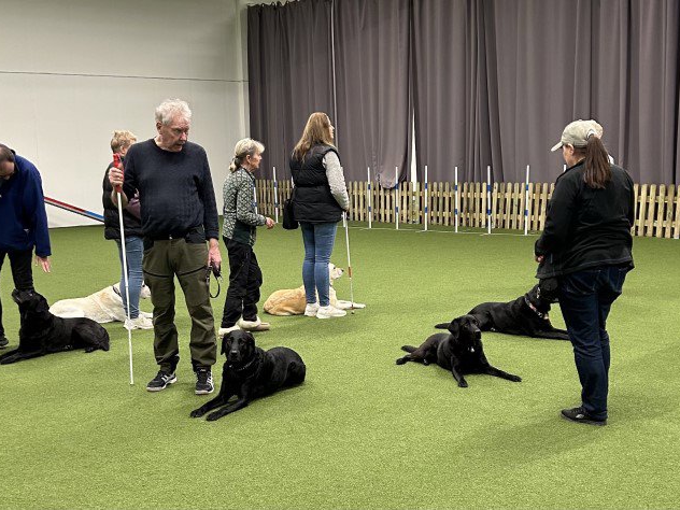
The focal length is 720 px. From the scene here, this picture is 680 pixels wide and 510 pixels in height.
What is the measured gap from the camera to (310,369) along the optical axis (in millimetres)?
4649

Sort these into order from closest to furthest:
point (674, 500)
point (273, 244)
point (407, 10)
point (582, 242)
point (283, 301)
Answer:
point (674, 500)
point (582, 242)
point (283, 301)
point (273, 244)
point (407, 10)

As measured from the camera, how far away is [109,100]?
14752 millimetres

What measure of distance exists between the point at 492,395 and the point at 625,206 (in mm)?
1343

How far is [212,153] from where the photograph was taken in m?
16.4

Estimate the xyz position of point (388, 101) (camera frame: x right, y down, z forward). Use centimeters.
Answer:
(95, -296, 1384)

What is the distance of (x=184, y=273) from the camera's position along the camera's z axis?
411 centimetres

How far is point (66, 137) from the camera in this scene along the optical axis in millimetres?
14304

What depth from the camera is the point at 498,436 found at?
3.47 metres

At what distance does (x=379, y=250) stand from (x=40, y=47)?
823cm

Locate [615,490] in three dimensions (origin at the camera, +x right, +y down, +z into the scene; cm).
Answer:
(112, 95, 288)

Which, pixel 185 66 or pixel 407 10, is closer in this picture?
pixel 407 10

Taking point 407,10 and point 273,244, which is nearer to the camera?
point 273,244

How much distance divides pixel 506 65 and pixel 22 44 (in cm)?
895

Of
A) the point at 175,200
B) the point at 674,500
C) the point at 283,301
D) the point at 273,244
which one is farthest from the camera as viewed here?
the point at 273,244

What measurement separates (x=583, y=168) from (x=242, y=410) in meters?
2.17

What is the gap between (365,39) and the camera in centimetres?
1408

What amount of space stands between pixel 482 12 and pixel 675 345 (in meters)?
8.82

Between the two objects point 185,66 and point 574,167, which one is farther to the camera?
point 185,66

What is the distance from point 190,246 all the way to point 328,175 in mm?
1807

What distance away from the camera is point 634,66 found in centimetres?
1070

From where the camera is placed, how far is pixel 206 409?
153 inches

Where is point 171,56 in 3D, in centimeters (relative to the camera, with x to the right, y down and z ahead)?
(-363, -429, 1555)
